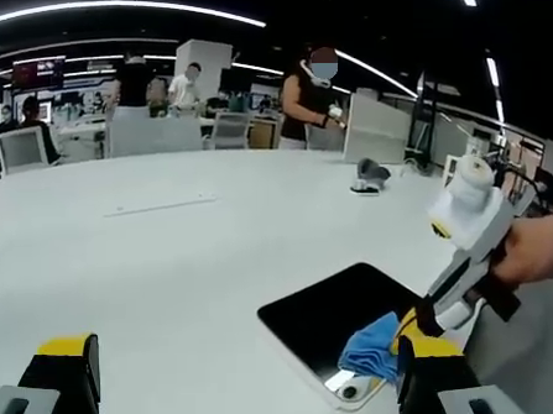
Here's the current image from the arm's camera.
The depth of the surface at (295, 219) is 58.0 centimeters.
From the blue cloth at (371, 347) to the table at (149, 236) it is 39.6 centimeters.
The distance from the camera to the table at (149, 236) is 42.8 centimeters.
